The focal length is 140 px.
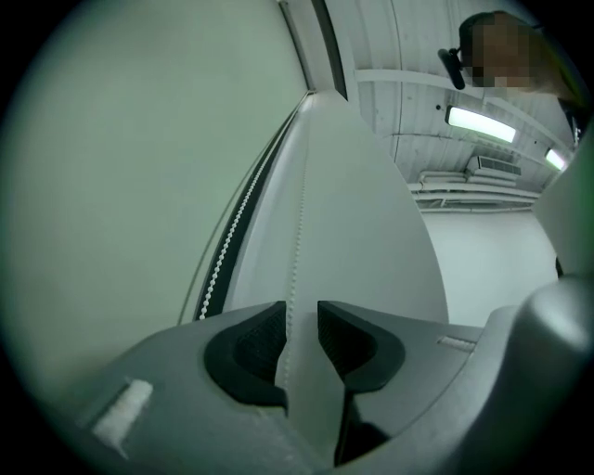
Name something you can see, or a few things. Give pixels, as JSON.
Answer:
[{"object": "blind", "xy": [122, 185]}]

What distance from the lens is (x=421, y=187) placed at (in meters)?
1.26

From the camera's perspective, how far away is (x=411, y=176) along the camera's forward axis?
4.940 ft

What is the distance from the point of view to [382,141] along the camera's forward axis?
125.1cm

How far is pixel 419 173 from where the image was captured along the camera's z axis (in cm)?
142.5

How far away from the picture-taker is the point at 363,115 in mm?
1072

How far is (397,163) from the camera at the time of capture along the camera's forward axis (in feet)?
4.67
